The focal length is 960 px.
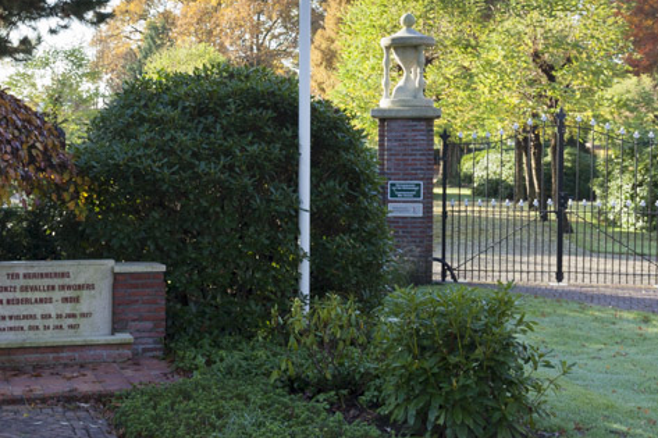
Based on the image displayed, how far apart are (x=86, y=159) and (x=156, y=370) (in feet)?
6.40

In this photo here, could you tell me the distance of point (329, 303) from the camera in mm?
7104

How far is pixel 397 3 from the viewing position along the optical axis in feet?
89.3

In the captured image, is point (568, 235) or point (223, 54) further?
point (223, 54)

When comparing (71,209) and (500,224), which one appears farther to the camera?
(500,224)

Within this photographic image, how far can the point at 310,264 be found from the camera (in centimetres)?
880

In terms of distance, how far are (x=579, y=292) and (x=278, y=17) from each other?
25719 mm

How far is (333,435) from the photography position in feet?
18.1

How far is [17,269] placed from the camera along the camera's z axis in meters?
7.76

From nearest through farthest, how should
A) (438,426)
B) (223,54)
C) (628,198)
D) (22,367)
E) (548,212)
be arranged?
(438,426), (22,367), (548,212), (628,198), (223,54)

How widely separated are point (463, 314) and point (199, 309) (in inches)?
135

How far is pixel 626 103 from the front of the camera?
2819 centimetres

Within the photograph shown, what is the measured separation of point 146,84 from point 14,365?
2.84 m

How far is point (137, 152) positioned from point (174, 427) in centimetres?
304

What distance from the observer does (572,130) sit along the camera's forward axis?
27006mm

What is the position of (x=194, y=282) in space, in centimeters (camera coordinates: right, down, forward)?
(-119, 57, 848)

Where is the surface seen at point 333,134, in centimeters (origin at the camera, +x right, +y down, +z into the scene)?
(3, -78, 890)

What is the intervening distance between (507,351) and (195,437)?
1.85 meters

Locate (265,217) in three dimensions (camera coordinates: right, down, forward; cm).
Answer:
(-56, -1, 846)

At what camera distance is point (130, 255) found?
27.5 ft

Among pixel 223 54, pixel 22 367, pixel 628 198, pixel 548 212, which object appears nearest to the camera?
pixel 22 367

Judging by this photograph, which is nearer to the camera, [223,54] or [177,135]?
[177,135]

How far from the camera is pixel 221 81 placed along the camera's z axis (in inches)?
346
